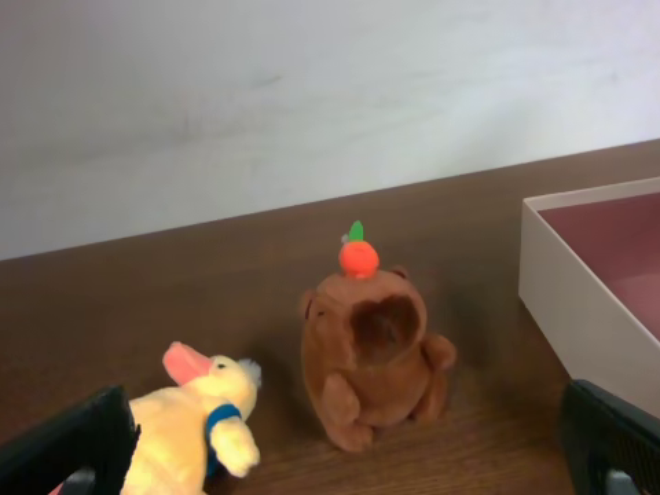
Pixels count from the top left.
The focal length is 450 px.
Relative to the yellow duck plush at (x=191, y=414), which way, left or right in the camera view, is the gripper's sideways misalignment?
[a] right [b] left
[a]
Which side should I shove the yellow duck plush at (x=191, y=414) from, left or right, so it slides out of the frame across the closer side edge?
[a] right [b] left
[a]
